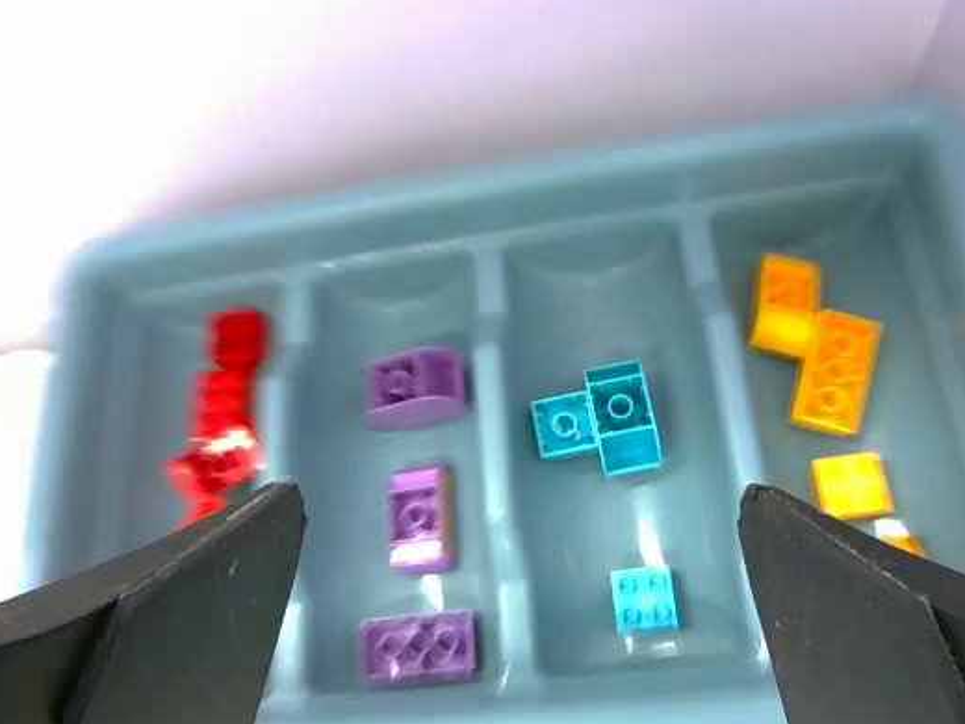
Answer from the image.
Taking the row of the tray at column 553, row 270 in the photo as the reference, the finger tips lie below it.
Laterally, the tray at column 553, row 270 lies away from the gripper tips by 2.1 centimetres right.
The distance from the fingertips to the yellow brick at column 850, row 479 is 29.1 centimetres.
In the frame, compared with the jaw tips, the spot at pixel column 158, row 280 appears higher.
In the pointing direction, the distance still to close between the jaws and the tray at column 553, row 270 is 27.7 centimetres.
